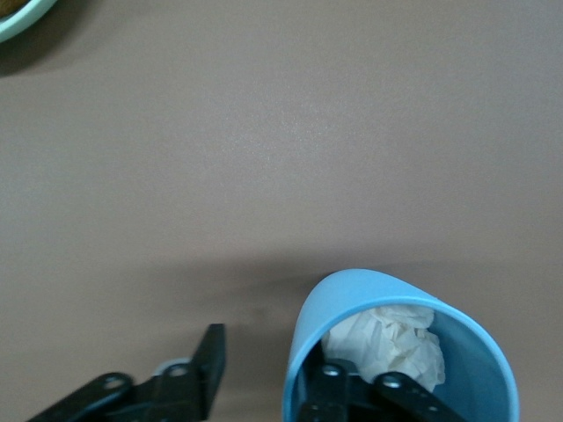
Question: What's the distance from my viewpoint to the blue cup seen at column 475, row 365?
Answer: Maybe 134 millimeters.

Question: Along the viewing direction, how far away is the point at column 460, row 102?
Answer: Its depth is about 209 millimeters.

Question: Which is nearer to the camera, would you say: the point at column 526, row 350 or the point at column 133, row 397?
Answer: It's the point at column 133, row 397.

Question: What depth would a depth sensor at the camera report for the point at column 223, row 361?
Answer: The depth is 163 millimeters.

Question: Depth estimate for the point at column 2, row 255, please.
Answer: It's 219 millimeters away.

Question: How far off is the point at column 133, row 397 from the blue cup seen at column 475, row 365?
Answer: 127 millimeters or so.

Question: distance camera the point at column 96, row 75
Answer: Depth: 212 millimeters.

